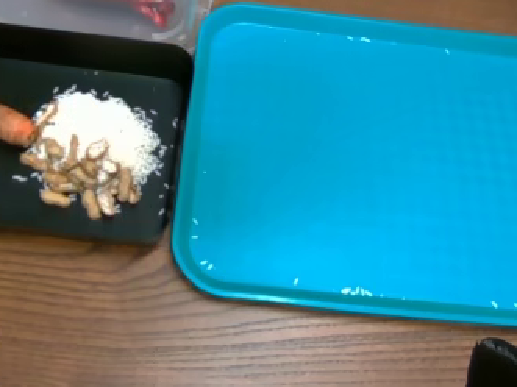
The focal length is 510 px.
how far left or right do the fingers have to go to be in line with the thin orange carrot stick
(Unit: centimetres) Roughly is fine. Write numbers in words.
left by nineteen centimetres
What is the remaining forward travel for the fingers to reach the thin orange carrot stick? (Unit: centimetres) Roughly is fine. Write numbers in words.
thirty-three centimetres
